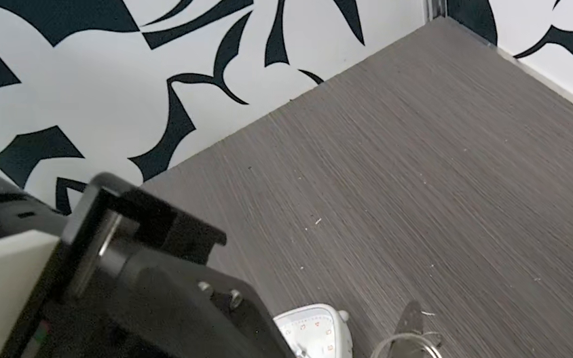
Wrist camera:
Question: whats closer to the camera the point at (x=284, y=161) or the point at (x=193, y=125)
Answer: the point at (x=284, y=161)

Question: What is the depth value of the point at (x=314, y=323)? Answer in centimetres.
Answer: 44.4 cm

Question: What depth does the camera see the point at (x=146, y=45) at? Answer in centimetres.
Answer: 73.4 cm

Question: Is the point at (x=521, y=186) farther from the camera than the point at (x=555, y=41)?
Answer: no

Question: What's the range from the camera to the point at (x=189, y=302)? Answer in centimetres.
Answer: 13.5 cm

